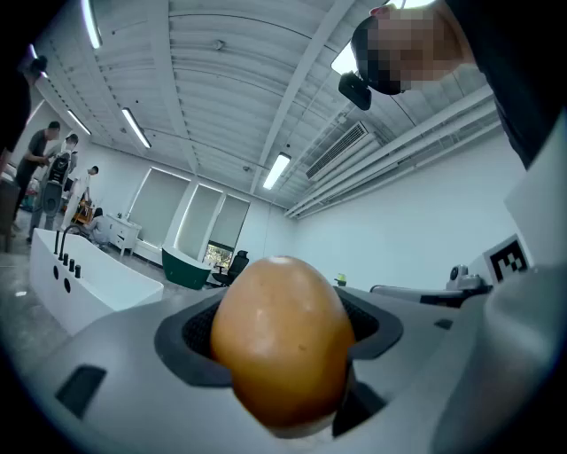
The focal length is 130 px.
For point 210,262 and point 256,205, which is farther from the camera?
point 256,205

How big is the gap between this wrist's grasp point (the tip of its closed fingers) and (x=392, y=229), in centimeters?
178.1

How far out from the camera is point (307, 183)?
9.244 feet

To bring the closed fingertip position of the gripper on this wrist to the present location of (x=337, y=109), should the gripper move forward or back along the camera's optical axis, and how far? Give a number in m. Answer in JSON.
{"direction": "forward", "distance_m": 1.076}

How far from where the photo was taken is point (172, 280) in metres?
2.217

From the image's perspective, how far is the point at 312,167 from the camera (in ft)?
6.775

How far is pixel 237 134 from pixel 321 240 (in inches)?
98.14

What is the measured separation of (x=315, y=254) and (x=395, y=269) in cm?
159.2

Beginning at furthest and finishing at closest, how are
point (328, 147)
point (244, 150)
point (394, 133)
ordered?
point (244, 150) → point (328, 147) → point (394, 133)

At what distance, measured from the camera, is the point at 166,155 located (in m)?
2.734

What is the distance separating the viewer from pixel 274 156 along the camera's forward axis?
7.411 feet

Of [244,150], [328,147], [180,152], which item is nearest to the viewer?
[328,147]

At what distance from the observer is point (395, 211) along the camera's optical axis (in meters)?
1.358

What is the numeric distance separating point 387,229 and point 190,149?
3.831 metres

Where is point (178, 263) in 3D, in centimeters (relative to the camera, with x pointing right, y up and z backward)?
(-213.7, -81.7, -223.8)

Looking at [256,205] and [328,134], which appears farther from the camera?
[256,205]

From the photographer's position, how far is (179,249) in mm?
2803

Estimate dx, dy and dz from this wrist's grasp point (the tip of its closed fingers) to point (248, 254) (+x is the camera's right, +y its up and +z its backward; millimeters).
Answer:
(-959, -768, -3370)

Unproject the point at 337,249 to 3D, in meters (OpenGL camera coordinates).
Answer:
(0.897, -0.437, -2.131)

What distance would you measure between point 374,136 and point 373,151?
211 mm

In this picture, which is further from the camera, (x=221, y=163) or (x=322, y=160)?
(x=221, y=163)

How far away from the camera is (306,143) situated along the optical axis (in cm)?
180.0

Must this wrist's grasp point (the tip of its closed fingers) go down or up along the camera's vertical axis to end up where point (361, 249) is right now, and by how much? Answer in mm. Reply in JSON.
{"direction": "down", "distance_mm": 308}

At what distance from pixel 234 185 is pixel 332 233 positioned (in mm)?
2745

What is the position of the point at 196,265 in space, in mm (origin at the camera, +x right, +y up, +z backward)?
(-1854, -890, -2464)

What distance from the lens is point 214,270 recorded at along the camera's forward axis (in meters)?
3.176

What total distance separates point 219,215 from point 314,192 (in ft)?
8.450
